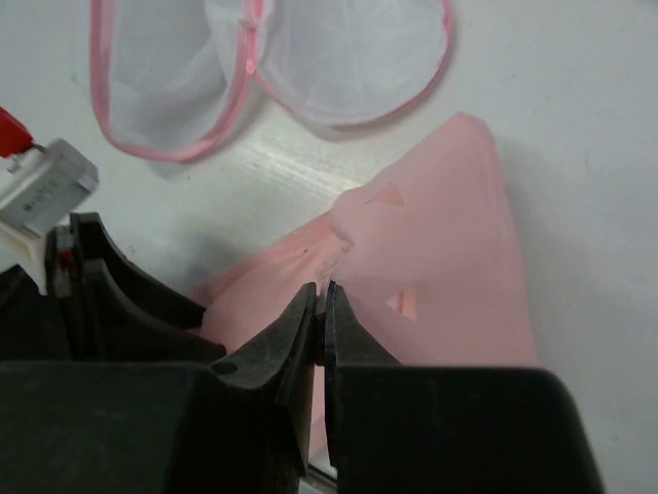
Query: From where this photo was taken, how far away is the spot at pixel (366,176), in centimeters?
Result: 32.6 cm.
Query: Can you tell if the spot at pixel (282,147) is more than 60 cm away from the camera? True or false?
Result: False.
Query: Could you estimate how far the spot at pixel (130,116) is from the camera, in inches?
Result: 14.1 in.
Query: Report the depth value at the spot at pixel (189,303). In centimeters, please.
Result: 32.1 cm.
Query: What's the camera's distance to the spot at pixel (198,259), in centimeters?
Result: 35.0 cm.
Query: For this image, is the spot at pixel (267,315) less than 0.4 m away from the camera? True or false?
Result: True.
